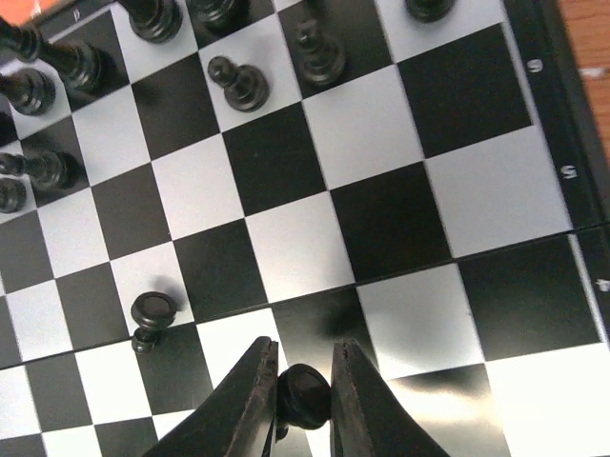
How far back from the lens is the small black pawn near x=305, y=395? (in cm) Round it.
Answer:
9 centimetres
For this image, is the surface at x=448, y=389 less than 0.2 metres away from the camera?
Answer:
Yes
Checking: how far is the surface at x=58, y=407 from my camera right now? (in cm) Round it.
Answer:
16 centimetres
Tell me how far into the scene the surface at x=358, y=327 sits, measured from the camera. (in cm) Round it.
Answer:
12 centimetres
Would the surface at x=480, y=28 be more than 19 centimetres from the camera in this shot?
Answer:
No
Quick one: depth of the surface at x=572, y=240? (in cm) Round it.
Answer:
10 centimetres
